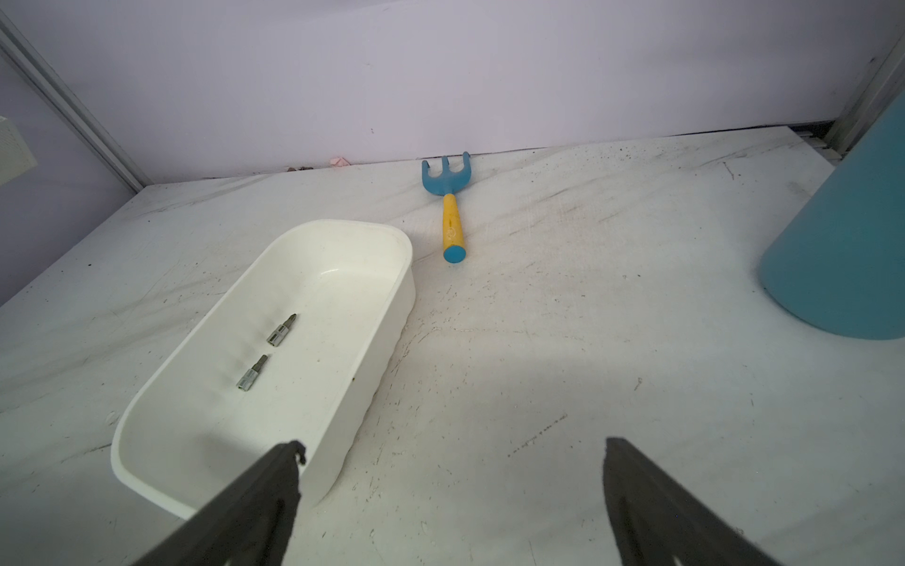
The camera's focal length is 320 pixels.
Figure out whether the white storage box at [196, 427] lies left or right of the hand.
Left, that's it.

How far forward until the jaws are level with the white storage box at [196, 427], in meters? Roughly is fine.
Roughly 0.13 m ahead of the tips.

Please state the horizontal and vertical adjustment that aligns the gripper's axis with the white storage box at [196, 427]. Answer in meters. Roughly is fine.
Move the gripper 0.22 m left and 0.14 m down.

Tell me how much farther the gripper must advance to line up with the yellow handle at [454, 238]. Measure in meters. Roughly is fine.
The yellow handle at [454, 238]: 0.28 m.

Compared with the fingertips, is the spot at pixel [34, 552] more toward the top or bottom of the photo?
The spot at pixel [34, 552] is nearer the bottom of the photo than the fingertips.

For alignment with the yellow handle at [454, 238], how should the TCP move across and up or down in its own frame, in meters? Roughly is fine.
To line the gripper up with the yellow handle at [454, 238] in its own frame, it should move 0.01 m right and 0.04 m down.

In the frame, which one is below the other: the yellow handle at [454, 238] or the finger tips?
In the frame, the finger tips are below the yellow handle at [454, 238].

